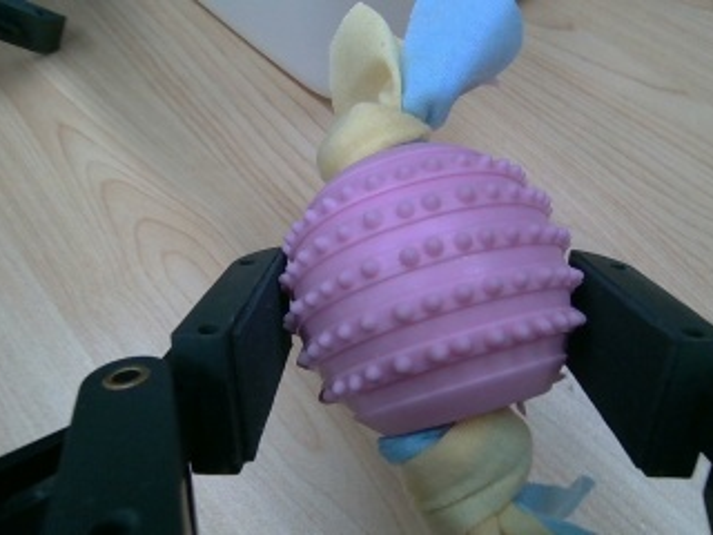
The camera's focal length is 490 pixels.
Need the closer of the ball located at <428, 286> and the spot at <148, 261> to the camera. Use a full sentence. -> Measured from the camera, the closer of the ball located at <428, 286> and the spot at <148, 261> is the ball located at <428, 286>.
